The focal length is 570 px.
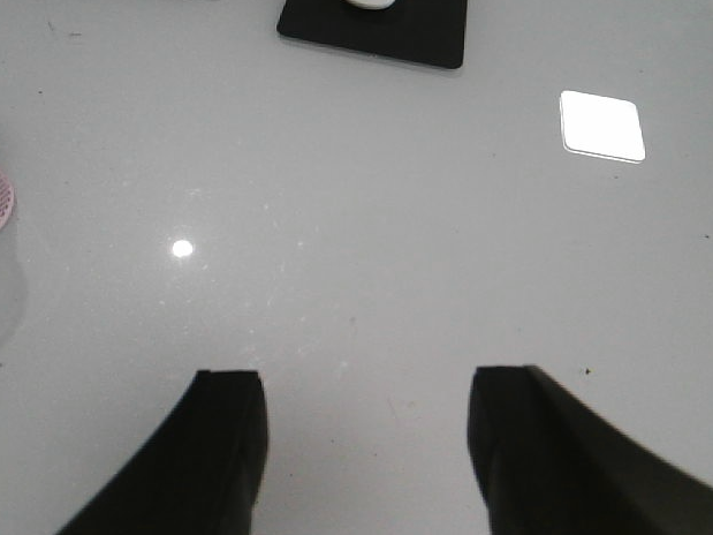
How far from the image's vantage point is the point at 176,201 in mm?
386

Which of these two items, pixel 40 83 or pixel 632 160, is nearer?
pixel 40 83

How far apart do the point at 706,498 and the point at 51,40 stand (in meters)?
0.52

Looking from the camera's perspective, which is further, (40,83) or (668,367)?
(40,83)

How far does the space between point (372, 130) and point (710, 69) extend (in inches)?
13.37

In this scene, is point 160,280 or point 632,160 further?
point 632,160

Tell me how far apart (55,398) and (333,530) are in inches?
6.50

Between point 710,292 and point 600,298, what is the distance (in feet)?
0.27

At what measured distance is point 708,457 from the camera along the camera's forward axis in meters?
0.34

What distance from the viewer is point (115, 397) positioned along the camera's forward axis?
0.32 m

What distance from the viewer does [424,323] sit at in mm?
361

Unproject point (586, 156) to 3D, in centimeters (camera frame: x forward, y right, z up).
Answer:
(45.4, 18.3, 8.9)

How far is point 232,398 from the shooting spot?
0.10 m

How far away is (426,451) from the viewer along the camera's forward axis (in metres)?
0.32

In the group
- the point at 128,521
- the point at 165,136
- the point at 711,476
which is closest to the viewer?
the point at 128,521

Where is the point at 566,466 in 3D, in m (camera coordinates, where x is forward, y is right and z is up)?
(0.085, 0.031, -0.029)

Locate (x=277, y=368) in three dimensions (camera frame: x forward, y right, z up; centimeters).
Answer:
(33.4, -4.7, -5.9)

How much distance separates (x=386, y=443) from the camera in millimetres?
320

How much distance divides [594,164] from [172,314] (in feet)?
1.10

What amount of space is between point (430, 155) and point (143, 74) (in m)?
0.23

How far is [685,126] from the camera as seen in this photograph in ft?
1.59

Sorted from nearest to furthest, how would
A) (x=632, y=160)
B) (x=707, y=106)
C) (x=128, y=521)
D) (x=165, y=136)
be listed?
(x=128, y=521), (x=165, y=136), (x=632, y=160), (x=707, y=106)

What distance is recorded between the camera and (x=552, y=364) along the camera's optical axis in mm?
357
